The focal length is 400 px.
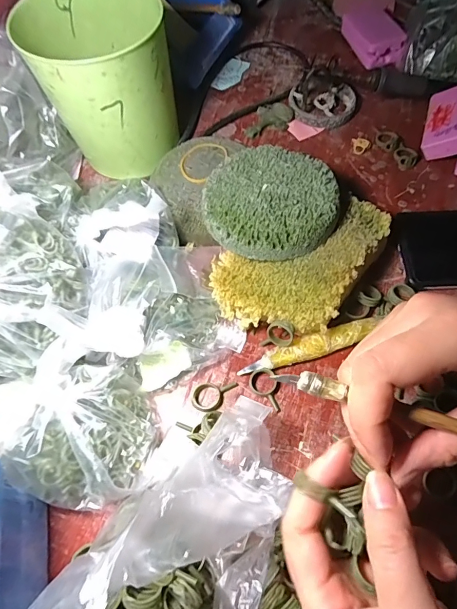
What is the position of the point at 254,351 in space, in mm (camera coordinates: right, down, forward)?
(22, 37, 313)

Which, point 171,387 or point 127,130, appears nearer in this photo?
point 171,387

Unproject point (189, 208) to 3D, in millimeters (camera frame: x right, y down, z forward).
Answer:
(-31, -79, 344)

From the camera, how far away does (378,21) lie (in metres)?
0.462

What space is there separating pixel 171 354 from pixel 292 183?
15.8 centimetres

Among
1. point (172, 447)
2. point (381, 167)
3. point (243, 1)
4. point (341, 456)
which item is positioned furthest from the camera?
point (243, 1)

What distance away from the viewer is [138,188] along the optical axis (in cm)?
34.1

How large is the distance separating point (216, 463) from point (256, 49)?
473mm

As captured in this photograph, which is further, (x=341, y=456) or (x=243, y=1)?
(x=243, y=1)

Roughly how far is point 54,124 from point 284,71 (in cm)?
25.9

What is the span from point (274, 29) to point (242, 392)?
1.523 feet

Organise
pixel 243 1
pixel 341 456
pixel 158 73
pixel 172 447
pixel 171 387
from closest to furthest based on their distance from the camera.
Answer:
pixel 341 456, pixel 172 447, pixel 171 387, pixel 158 73, pixel 243 1

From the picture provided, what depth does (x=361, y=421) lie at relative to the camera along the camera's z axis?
0.167m

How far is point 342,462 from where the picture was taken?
18.8 cm

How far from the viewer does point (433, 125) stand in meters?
0.388

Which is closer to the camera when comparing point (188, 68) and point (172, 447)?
point (172, 447)

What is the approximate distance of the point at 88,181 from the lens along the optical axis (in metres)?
0.415

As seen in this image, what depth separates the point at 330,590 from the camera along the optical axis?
17.4 cm

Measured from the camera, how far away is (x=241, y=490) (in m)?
0.229

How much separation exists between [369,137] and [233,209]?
203 millimetres

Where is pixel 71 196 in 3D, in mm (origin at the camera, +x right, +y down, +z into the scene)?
(-123, -85, 339)

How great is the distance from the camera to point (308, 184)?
308 millimetres

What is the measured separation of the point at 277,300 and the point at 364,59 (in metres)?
0.340
